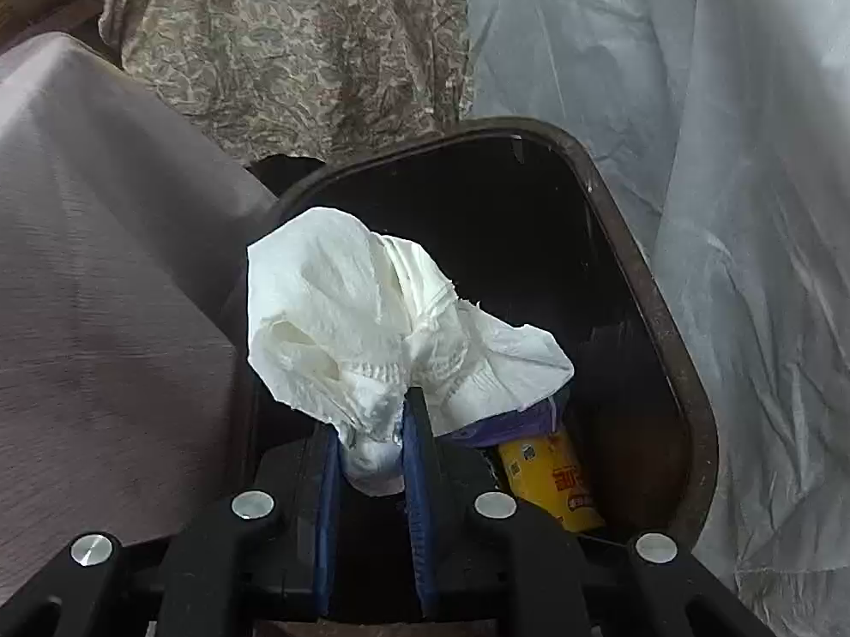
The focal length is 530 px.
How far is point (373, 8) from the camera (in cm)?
70.4
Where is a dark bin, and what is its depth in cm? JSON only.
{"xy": [509, 207], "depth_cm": 36.8}
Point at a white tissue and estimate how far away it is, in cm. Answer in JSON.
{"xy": [352, 318], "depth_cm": 12.2}
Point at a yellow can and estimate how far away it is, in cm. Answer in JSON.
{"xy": [543, 469], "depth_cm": 40.1}
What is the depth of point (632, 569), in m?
0.060
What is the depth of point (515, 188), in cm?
35.4
